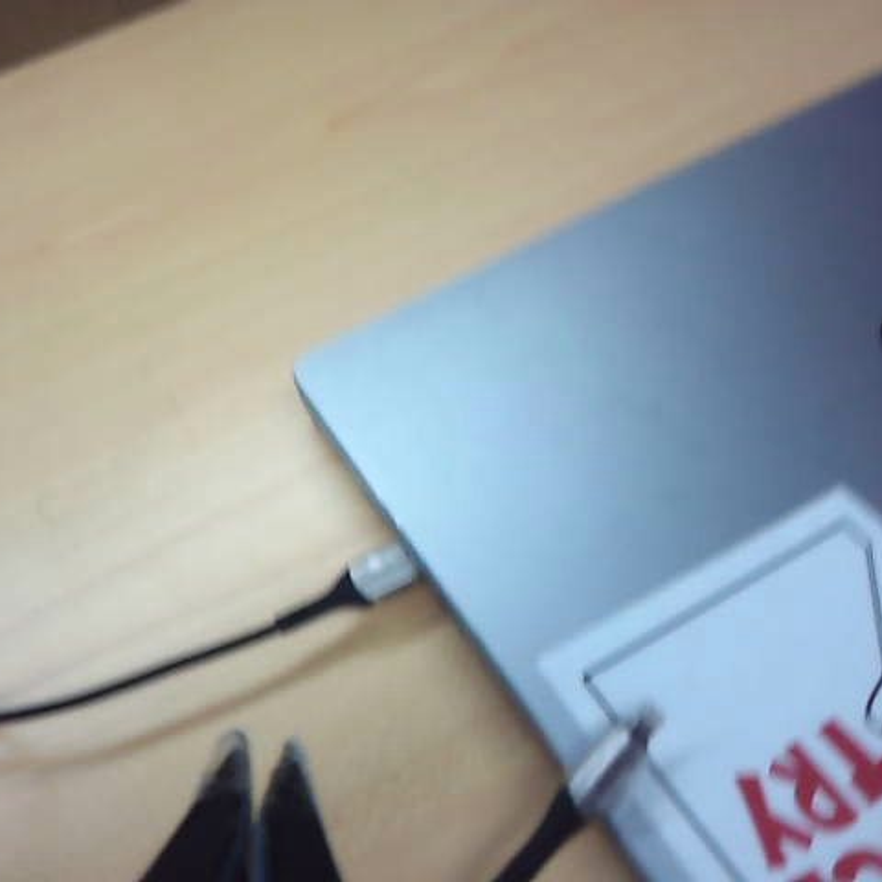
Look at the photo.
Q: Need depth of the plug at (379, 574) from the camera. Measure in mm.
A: 228 millimeters.
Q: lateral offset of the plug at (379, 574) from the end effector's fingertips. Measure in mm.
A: Right 19 millimeters.
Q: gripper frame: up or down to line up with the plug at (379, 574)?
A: Down.
